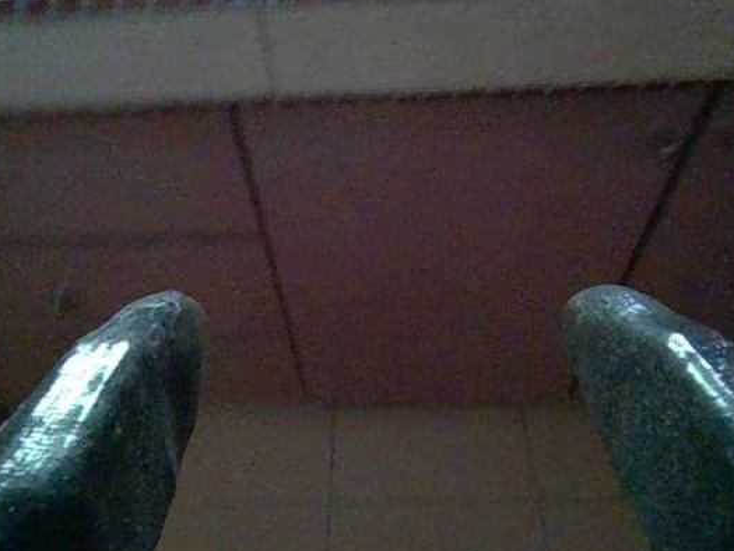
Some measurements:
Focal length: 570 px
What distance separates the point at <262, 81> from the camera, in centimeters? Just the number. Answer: 36.3
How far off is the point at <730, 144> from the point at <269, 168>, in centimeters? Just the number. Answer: 36.0
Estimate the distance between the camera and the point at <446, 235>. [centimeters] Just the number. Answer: 52.9
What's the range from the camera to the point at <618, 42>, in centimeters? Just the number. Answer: 32.8
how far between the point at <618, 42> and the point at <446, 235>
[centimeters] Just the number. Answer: 23.5
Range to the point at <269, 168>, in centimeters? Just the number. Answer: 47.8
